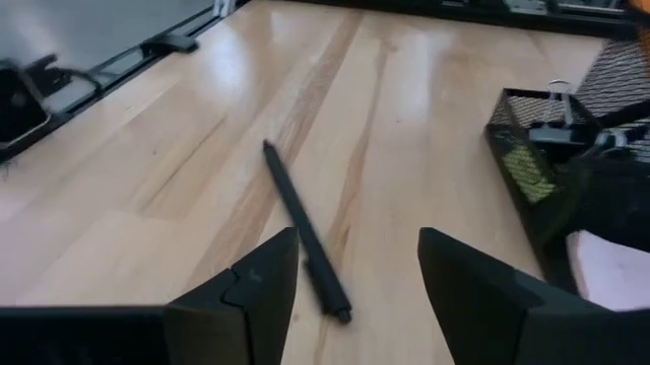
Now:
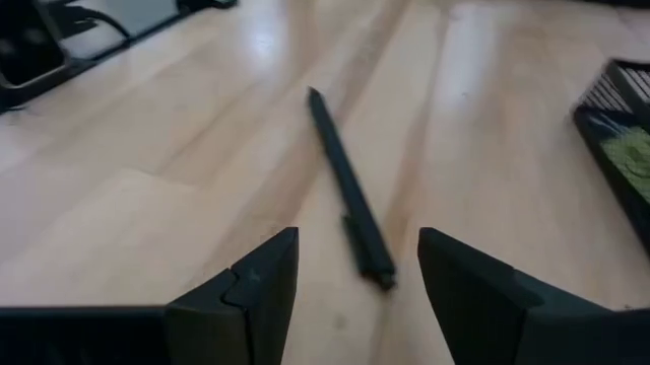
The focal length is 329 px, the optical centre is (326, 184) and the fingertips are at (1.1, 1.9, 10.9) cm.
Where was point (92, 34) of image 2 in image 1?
[68, 89]
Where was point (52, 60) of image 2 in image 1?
[35, 118]
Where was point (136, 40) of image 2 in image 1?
[107, 89]
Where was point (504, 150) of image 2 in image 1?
[429, 169]
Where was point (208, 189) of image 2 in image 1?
[183, 222]
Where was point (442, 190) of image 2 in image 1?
[377, 211]
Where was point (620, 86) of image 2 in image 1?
[509, 110]
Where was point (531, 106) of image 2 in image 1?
[453, 129]
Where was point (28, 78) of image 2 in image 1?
[14, 137]
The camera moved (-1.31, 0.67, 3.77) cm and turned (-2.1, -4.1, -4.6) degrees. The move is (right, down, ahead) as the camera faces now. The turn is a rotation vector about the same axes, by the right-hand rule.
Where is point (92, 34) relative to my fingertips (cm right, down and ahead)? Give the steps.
In image 1: (68, 89)
Lens distortion: small
Corrected for the turn = (68, 89) rotated by (2.1, 4.1, 4.6) degrees = (110, 62)
Disparity in y = 62 − 34 = 28 px
Pixels from centre = 62 − 184 = -122 px
Depth = (focal length × move down − pixels from centre × move ahead) / disparity = (329 × 0.67 − (-122) × 3.77) / 28 = (220.43 − (-459.94)) / 28 = 680.37 / 28 = 24.3 cm
Right of the camera ≈ -17.5 cm
Down from the camera ≈ -11.2 cm
Offset = (right, down, depth) − fingertips = (-17.5, -11.2, 24.3) − (1.1, 1.9, 10.9) = (-18.6, -13.1, 13.4) cm
Would closing now pinch that exact spot? no
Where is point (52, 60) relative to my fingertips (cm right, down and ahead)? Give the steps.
In image 1: (35, 118)
Lens distortion: small
Corrected for the turn = (35, 118) rotated by (2.1, 4.1, 4.6) degrees = (78, 88)
Disparity in y = 88 − 60 = 28 px
Pixels from centre = 88 − 184 = -96 px
Depth = (focal length × move down − pixels from centre × move ahead) / disparity = (329 × 0.67 − (-96) × 3.77) / 28 = (220.43 − (-361.92)) / 28 = 582.35 / 28 = 20.8 cm
Right of the camera ≈ -17.6 cm
Down from the camera ≈ -7.9 cm
Offset = (right, down, depth) − fingertips = (-17.6, -7.9, 20.8) − (1.1, 1.9, 10.9) = (-18.7, -9.8, 9.9) cm
Would closing now pinch that exact spot? no
